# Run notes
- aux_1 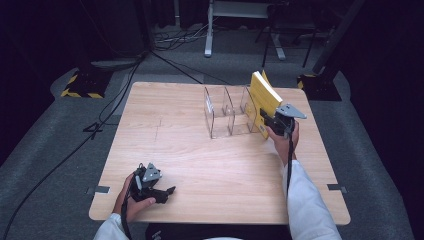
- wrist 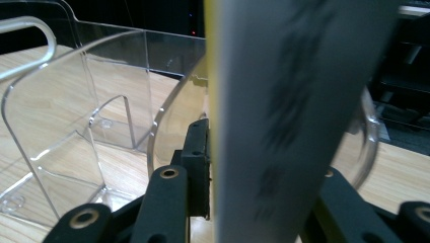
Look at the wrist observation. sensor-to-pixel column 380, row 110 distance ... 157.7 cm
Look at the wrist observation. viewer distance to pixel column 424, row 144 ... 130.4 cm
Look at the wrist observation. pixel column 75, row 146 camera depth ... 25.0 cm
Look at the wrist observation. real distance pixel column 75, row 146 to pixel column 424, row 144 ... 176.0 cm
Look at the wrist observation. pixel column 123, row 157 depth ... 24.2 cm
